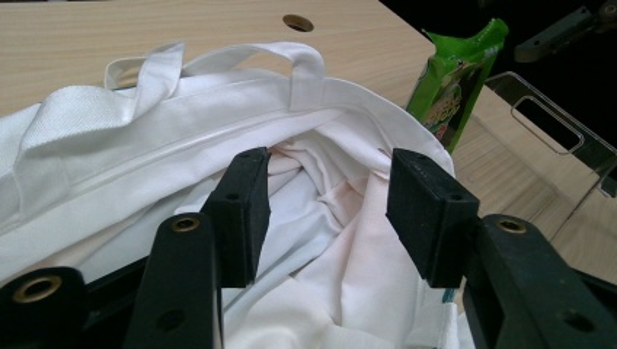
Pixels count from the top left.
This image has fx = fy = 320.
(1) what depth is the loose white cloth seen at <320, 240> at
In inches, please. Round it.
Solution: About 10 in.
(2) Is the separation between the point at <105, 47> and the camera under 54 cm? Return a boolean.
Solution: True
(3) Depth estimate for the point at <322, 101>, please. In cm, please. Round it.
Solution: Looks like 24 cm.
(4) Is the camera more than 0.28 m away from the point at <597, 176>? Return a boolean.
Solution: True
